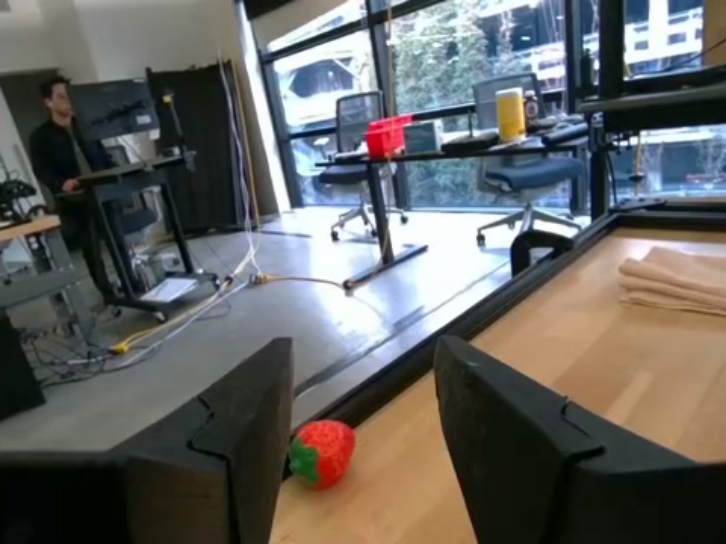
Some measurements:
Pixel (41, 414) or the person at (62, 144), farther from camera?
the person at (62, 144)
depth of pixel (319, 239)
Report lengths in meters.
4.199 m
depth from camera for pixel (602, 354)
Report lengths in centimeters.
44.4 cm
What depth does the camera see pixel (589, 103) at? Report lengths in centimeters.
110.8 cm
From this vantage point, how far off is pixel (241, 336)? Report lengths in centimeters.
263.3 cm
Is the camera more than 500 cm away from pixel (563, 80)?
no
